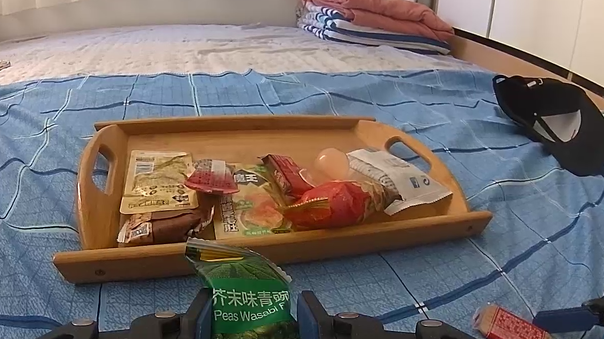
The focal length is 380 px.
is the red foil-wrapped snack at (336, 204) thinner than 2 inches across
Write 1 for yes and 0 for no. 1
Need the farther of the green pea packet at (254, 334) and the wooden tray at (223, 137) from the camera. The wooden tray
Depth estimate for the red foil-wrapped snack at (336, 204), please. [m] 0.274 meters
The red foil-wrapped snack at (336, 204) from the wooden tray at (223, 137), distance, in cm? 22.1 centimeters
